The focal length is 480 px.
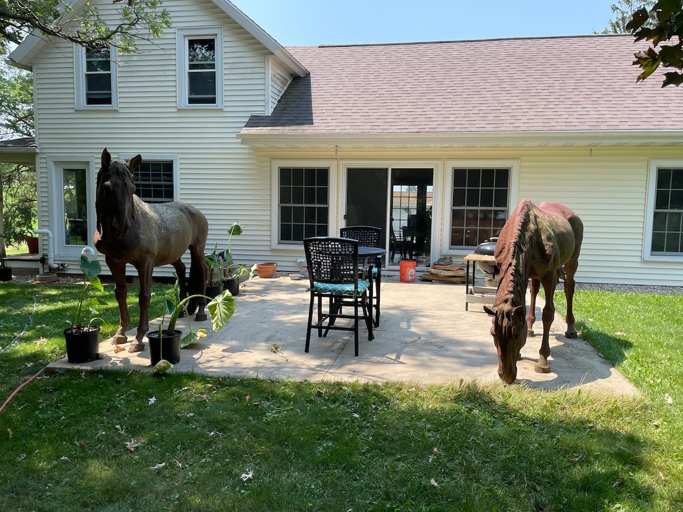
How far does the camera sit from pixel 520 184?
9.34 m

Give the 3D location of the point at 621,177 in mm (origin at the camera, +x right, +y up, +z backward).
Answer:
(5300, 1495, -9035)

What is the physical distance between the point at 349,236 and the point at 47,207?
807 centimetres

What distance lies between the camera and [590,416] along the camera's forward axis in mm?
3379

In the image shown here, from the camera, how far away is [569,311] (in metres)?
5.45

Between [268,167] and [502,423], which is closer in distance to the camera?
[502,423]

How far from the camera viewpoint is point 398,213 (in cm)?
1018

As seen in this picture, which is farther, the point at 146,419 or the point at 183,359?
the point at 183,359

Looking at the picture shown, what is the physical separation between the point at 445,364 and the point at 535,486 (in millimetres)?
1847

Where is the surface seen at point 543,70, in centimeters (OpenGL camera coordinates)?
(453, 418, -1071)

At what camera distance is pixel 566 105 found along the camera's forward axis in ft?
30.6

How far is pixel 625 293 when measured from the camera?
334 inches

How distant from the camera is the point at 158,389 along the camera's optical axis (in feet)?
12.6

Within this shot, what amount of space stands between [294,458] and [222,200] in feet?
26.9

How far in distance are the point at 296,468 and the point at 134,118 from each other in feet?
31.7

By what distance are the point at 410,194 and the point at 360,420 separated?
7.28 metres

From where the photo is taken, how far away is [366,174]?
32.8ft

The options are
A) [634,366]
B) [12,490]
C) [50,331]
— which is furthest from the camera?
[50,331]

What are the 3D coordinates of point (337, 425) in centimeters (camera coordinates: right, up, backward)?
(-2, -117, -326)

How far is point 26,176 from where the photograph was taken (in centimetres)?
1942

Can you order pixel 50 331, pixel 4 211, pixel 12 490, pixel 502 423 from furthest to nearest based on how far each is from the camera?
pixel 4 211
pixel 50 331
pixel 502 423
pixel 12 490

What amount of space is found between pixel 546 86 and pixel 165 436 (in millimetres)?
10057

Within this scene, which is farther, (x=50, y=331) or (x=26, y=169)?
(x=26, y=169)
